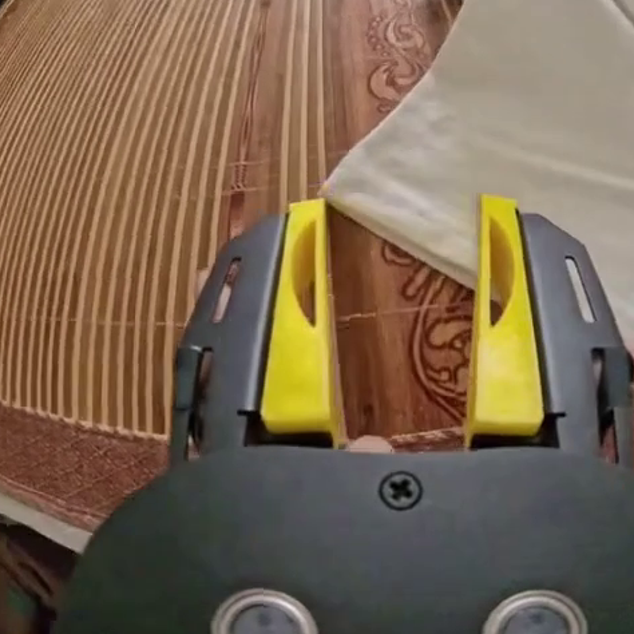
Operator: Could you check which is nearer to the camera, the spot at x=102, y=74 or the spot at x=117, y=206?
Robot: spot at x=117, y=206
Operator: How far is the bamboo mat at x=151, y=113 from me, looking through this camera? [cm] No need to be exact.
Robot: 28
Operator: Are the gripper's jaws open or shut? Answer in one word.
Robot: Open
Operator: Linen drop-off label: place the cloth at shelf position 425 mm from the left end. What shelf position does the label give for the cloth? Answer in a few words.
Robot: 425 mm
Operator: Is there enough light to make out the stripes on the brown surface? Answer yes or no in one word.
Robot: Yes
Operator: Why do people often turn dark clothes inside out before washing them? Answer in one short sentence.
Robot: It helps keep the outside of the fabric from fading and wearing.
Operator: Judge whether the spot at x=147, y=270 lies more than 47 cm away from the camera.
Robot: no
Operator: camera to the spot at x=277, y=122 distance pls
[cm] No need to be exact.
Robot: 25
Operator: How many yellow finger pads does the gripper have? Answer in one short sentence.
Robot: The gripper has two yellow finger pads.
